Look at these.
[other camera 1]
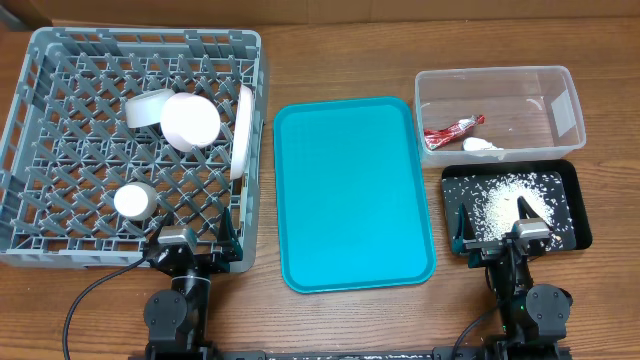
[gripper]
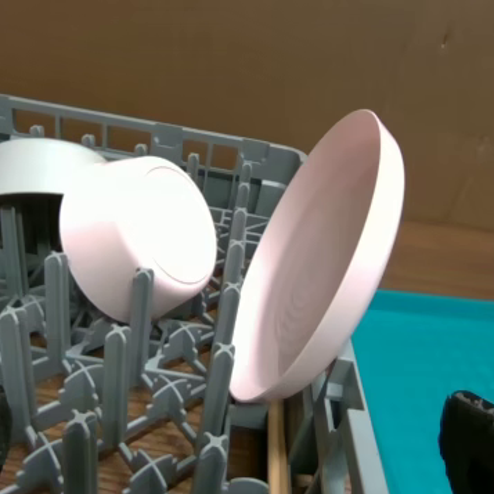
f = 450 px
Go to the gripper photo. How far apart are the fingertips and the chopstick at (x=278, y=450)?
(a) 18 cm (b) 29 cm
a
